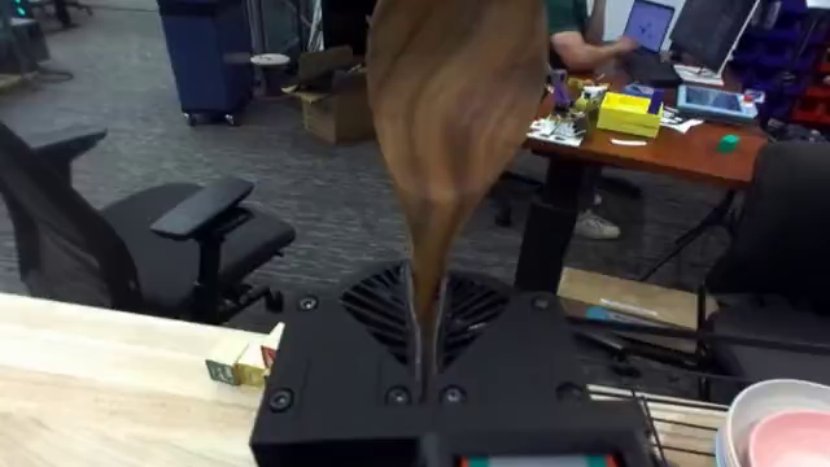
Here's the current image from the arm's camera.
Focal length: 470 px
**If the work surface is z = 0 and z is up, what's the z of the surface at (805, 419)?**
It's 83 mm up.

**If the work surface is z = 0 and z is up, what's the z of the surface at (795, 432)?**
It's 77 mm up.

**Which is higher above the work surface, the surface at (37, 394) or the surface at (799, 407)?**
The surface at (799, 407) is higher.

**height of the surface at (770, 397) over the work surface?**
Its height is 83 mm.

